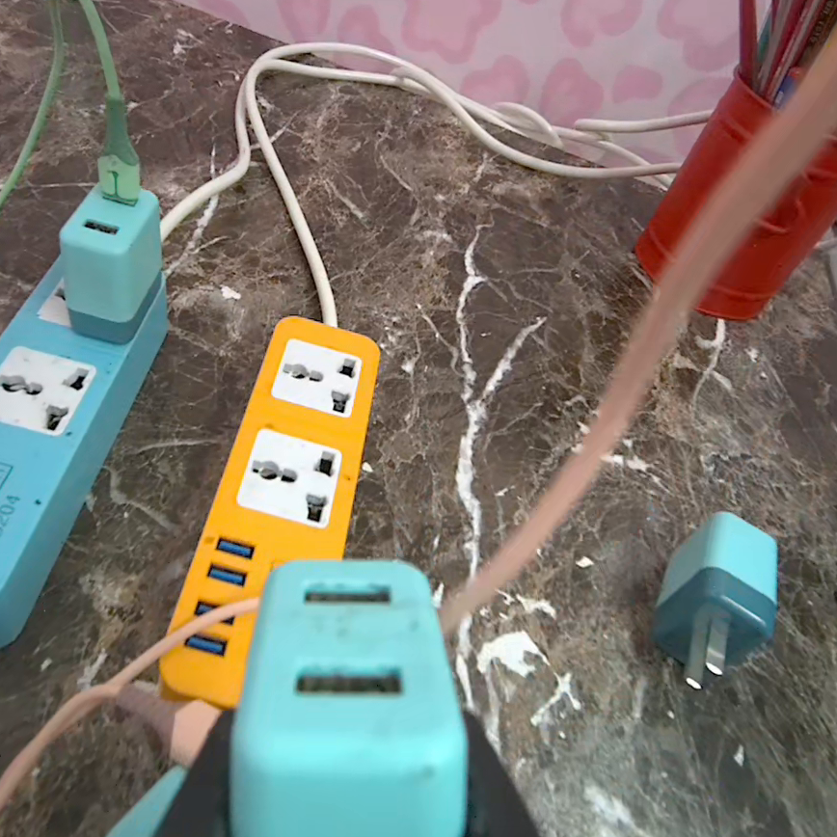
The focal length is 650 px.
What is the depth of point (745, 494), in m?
0.325
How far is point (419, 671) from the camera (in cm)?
7.8
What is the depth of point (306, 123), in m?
0.476
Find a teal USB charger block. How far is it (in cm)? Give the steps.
Position in the image: (351, 742)
Opposite edges: (231, 759), (467, 759)
Apparent size = 467 - 231 = 236 px
Physical size ≈ 2.5 cm
Depth = focal length × physical size / apparent size = 650 × 2.5 / 236 = 6.9 cm
